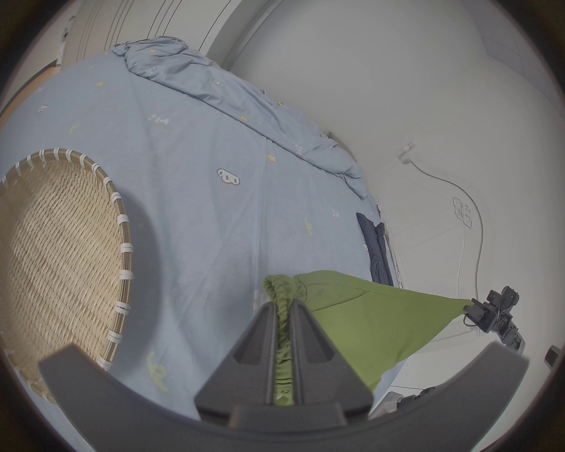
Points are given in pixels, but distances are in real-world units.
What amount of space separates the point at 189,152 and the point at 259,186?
0.172 m

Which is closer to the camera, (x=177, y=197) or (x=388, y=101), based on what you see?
(x=177, y=197)

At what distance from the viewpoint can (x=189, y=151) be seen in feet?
0.861

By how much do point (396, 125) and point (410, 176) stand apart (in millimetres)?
685

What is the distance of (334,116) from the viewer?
49.92 inches

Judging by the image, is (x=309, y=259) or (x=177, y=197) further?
(x=309, y=259)

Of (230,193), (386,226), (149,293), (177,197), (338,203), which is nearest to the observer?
(149,293)

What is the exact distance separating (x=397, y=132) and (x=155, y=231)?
1823 mm

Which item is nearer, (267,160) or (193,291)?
(193,291)

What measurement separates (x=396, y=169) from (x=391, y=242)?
1.996 feet

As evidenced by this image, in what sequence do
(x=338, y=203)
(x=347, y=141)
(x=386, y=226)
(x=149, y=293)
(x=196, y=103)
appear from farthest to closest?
1. (x=347, y=141)
2. (x=386, y=226)
3. (x=338, y=203)
4. (x=196, y=103)
5. (x=149, y=293)

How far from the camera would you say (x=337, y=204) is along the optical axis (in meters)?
0.600

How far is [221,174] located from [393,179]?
1.287 meters

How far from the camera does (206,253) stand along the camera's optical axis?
0.688 feet

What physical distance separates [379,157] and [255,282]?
1557 millimetres

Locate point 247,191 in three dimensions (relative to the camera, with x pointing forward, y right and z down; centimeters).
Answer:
(31.9, -7.7, -7.5)

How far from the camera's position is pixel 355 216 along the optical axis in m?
0.677

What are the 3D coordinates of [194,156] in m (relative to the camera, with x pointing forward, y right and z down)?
(0.266, -0.183, -0.142)

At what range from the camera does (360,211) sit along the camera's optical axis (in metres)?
0.763

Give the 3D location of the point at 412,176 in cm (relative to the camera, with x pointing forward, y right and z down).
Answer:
(90.5, 97.6, -37.3)

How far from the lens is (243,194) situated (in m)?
0.309

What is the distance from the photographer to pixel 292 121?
22.77 inches

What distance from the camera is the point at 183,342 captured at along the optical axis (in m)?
0.136
